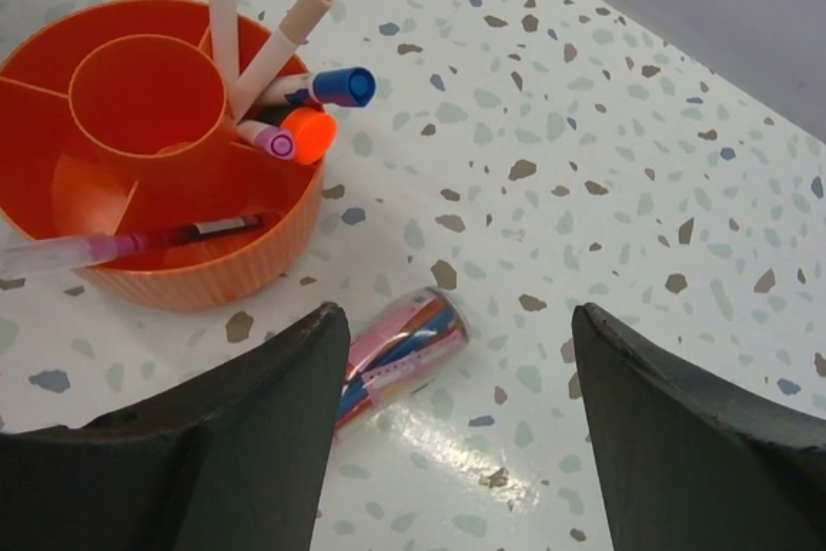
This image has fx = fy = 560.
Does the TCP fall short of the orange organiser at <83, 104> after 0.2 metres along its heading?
no
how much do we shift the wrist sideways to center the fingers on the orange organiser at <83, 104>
0.162 metres left
